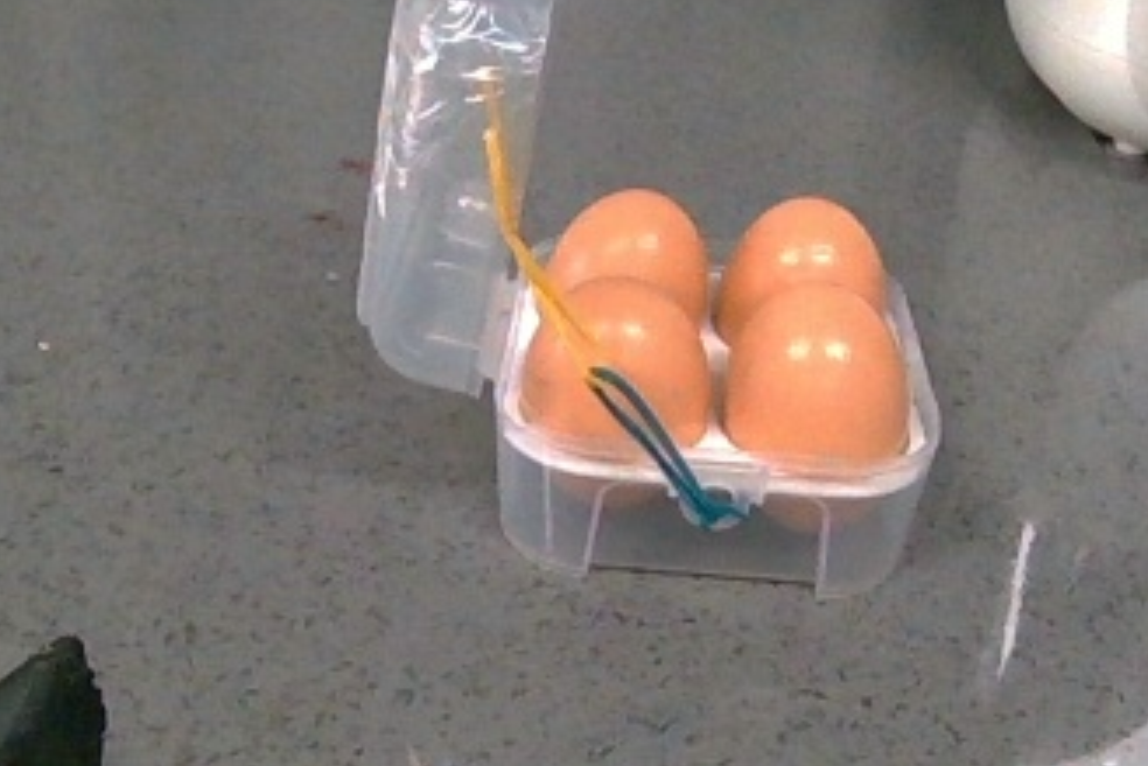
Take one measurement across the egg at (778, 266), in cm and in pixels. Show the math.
Physical span ≈ 3.9 cm
Edges: (723, 278), (877, 245)
Apparent span = √((877 − 723)² + (278 − 245)²) = 157 px
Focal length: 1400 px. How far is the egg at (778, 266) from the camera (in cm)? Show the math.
Depth = focal length × physical span / apparent span = 1400 × 3.9 / 157 = 34.8 cm
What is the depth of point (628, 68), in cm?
62.9
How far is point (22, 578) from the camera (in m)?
0.313
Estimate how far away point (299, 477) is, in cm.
35.0
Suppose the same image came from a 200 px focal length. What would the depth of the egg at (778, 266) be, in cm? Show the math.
Depth = focal length × physical span / apparent span = 200 × 3.9 / 157 = 5.0 cm
